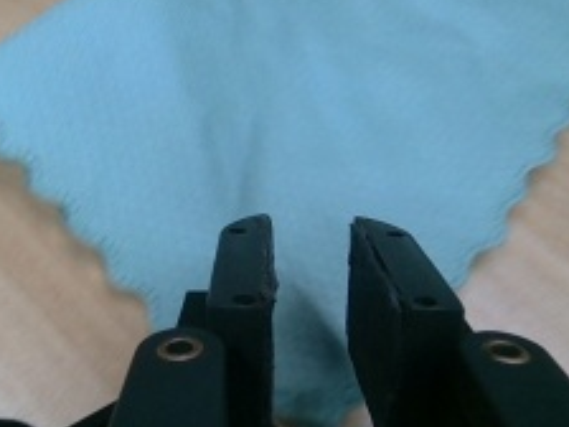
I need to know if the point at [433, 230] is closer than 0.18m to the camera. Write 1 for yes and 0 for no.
1

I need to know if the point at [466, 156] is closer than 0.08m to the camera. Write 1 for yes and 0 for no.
0

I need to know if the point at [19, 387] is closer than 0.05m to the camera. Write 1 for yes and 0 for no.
0

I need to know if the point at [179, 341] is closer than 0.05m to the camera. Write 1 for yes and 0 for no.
0

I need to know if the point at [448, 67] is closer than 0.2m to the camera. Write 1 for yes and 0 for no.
1

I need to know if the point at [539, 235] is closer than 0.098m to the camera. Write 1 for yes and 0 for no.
0

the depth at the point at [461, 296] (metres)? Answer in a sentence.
It's about 0.123m away.

